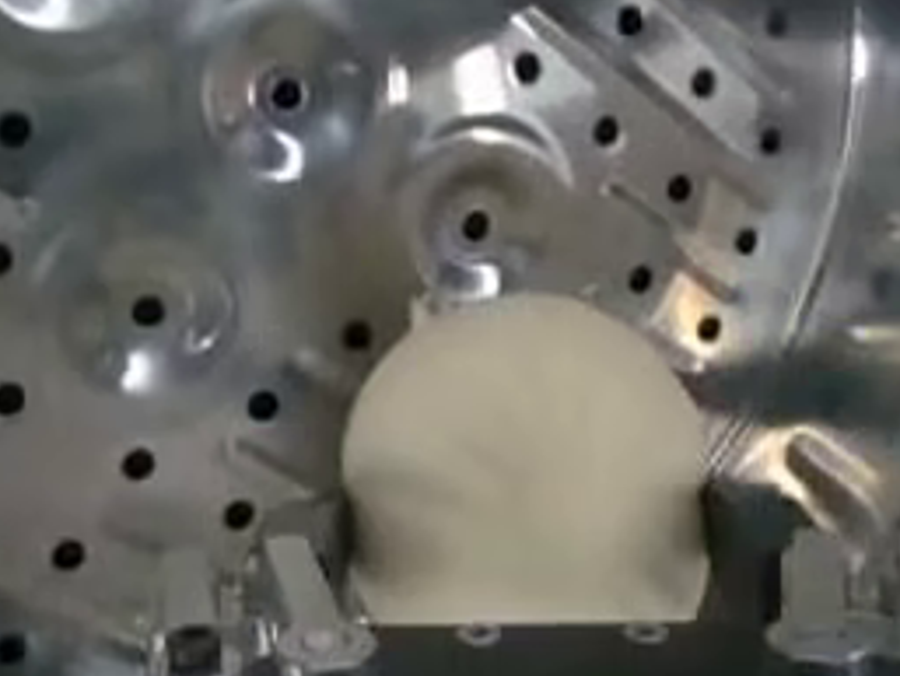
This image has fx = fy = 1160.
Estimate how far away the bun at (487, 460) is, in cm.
23.1
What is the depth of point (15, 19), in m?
0.211
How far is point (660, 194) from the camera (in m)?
0.264
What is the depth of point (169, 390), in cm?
23.5
